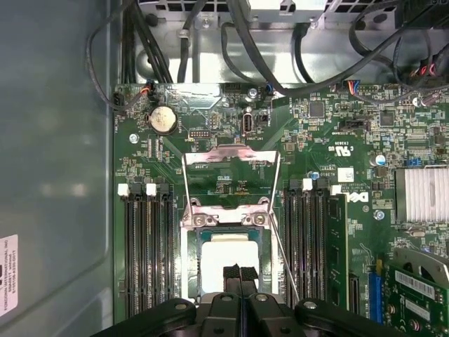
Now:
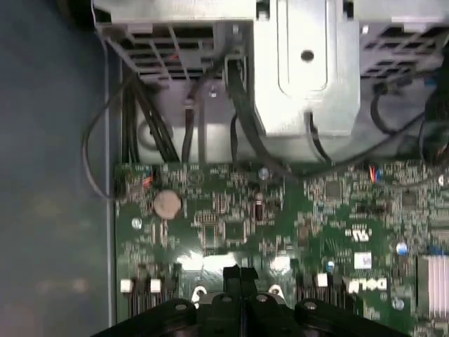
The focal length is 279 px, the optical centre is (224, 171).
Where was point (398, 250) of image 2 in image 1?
[378, 161]
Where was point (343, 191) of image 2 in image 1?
[326, 110]
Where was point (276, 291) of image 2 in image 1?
[265, 202]
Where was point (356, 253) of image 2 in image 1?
[339, 168]
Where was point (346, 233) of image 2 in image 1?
[330, 149]
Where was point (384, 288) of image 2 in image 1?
[366, 200]
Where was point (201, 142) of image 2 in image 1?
[195, 70]
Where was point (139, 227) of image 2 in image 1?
[136, 141]
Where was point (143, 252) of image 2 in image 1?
[139, 165]
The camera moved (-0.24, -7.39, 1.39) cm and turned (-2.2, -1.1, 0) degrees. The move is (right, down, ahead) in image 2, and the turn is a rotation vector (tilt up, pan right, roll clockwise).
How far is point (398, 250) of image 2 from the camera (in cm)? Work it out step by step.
Same point in image 1: (378, 161)
Lens distortion: small
With the camera's turn undone = (378, 161) rotated by (2.2, 1.1, 0) degrees = (385, 150)
Shift in y = 150 - 250 = -100 px
Pixels from centre = 150 - 171 = -21 px
Depth = (focal length * move down - pixels from centre * move ahead) / shift = (279 * (-7.39) - (-21) * 1.39) / (-100) = (-2061.81 - (-29.19)) / (-100) = -2032.62 / (-100) = 20.3 cm
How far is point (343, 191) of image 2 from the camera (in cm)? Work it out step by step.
Same point in image 1: (326, 110)
Lens distortion: small
With the camera's turn undone = (326, 110) rotated by (2.2, 1.1, 0) degrees = (333, 98)
Shift in y = 98 - 191 = -93 px
Pixels from centre = 98 - 171 = -73 px
Depth = (focal length * move down - pixels from centre * move ahead) / shift = (279 * (-7.39) - (-73) * 1.39) / (-93) = (-2061.81 - (-101.47)) / (-93) = -1960.34 / (-93) = 21.1 cm
